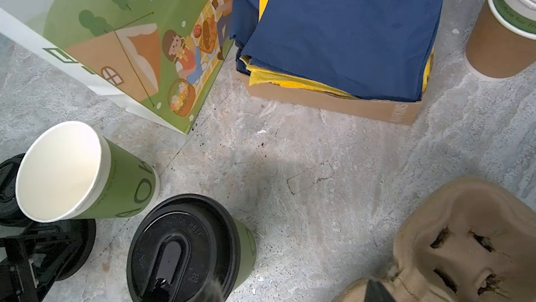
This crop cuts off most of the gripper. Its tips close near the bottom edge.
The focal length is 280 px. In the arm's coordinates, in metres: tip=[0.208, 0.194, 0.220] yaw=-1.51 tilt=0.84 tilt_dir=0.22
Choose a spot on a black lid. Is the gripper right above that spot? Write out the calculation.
Black lid: at (185, 251)
Where the gripper would land: (323, 264)
Gap right in the picture ≈ -0.092 m
Gap up in the picture ≈ 0.014 m
Picture right, in the arm's axes = (cos(yaw), sin(yaw)) = (cos(-1.51), sin(-1.51)) = (0.061, -0.998)
Picture up, in the arm's axes = (-sin(yaw), cos(yaw)) = (0.998, 0.061)
Move = gap right × picture right + gap up × picture up = -0.092 × (0.061, -0.998) + 0.014 × (0.998, 0.061) = (0.008, 0.093) m
Goal = tip + move = (0.208, 0.194) + (0.008, 0.093) = (0.216, 0.287) m
Length of the move = √(0.008² + 0.093²) = 0.093 m
Lined up (within 0.02 m)? 0.093 ≥ 0.02, so no
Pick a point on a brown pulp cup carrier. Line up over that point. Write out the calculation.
Brown pulp cup carrier: at (480, 280)
Where the gripper would land: (323, 264)
Gap right in the picture ≈ 0.132 m
Gap up in the picture ≈ -0.010 m
Picture right, in the arm's axes = (cos(yaw), sin(yaw)) = (cos(-1.51), sin(-1.51)) = (0.061, -0.998)
Picture up, in the arm's axes = (-sin(yaw), cos(yaw)) = (0.998, 0.061)
Move = gap right × picture right + gap up × picture up = 0.132 × (0.061, -0.998) + (-0.010) × (0.998, 0.061) = (-0.002, -0.132) m
Goal = tip + move = (0.208, 0.194) + (-0.002, -0.132) = (0.206, 0.062) m
Length of the move = √((-0.002)² + (-0.132)²) = 0.132 m
Lined up to begin with (within 0.02 m)? 0.132 ≥ 0.02, so no
